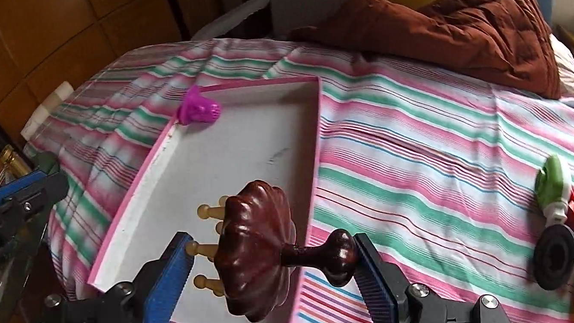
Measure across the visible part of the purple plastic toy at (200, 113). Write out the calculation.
Physical size ≈ 5.0 cm
Opposite edges: (182, 99), (211, 123)
Size in the image = sqrt((211 - 182)^2 + (123 - 99)^2) = 38 px
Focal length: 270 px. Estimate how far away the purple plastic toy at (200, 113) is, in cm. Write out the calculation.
Distance = focal length * physical size / size in the image = 270 * 5.0 / 38 = 35.5 cm
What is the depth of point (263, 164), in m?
0.279
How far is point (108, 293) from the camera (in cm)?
6.6
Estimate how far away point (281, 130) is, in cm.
31.0
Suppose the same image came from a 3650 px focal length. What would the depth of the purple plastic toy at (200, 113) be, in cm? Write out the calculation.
Distance = focal length * physical size / size in the image = 3650 * 5.0 / 38 = 480.3 cm
